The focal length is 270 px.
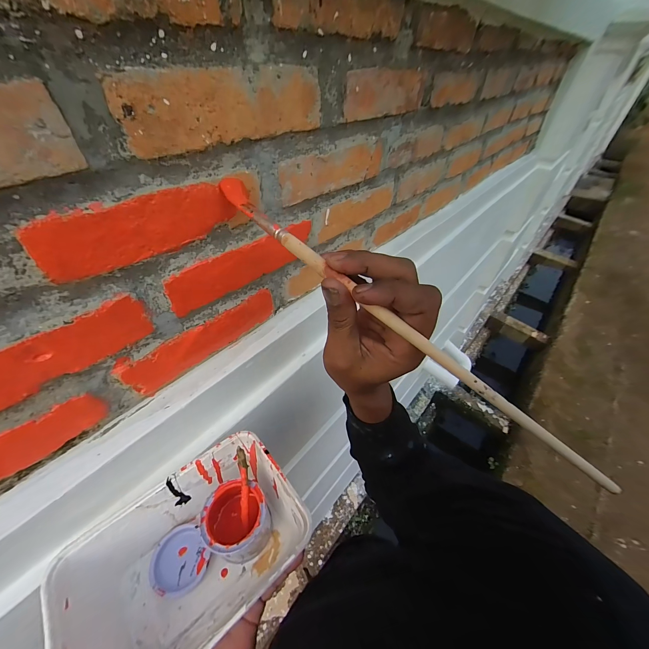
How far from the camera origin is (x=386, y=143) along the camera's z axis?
13.45 inches

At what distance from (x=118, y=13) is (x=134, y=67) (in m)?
0.021

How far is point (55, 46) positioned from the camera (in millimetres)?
130

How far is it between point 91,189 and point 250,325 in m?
0.182

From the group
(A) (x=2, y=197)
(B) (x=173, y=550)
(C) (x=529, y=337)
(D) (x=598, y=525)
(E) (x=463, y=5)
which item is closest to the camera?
(A) (x=2, y=197)

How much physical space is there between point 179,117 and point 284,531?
1.207 ft

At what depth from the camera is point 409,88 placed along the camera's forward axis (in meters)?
0.319

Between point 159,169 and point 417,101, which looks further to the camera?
point 417,101

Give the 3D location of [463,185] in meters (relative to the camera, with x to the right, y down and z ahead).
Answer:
(0.316, -0.316, 0.619)

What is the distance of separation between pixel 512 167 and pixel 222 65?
98.9cm

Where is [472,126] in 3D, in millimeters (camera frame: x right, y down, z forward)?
(271, -362, 500)

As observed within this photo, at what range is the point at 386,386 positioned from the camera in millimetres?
298

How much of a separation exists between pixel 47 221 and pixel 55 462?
7.57 inches

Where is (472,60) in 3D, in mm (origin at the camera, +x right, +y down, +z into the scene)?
(214, -381, 394)

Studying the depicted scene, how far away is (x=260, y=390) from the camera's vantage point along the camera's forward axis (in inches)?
13.39

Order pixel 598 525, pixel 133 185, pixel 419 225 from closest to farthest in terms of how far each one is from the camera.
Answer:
1. pixel 133 185
2. pixel 419 225
3. pixel 598 525

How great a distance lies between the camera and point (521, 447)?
1.363 meters

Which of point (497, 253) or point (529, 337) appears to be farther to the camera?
point (529, 337)

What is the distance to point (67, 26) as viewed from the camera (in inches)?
5.05

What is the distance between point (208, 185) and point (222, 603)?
0.358m

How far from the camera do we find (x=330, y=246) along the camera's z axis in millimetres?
364

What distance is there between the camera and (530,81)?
0.625m

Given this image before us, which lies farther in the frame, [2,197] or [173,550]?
[173,550]
